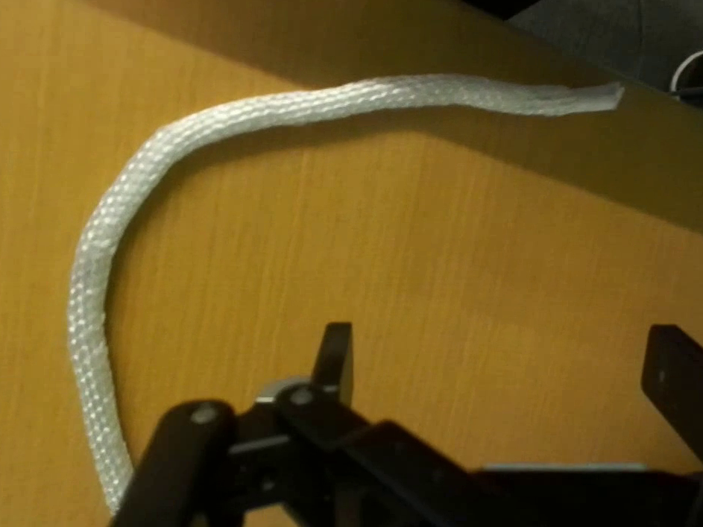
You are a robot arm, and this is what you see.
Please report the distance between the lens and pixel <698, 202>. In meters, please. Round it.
0.27

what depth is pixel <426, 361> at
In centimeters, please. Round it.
26

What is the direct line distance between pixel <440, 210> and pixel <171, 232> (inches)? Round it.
5

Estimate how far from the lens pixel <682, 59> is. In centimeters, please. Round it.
105

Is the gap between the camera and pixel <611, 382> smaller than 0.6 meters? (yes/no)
Yes

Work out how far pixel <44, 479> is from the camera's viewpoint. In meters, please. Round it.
0.25

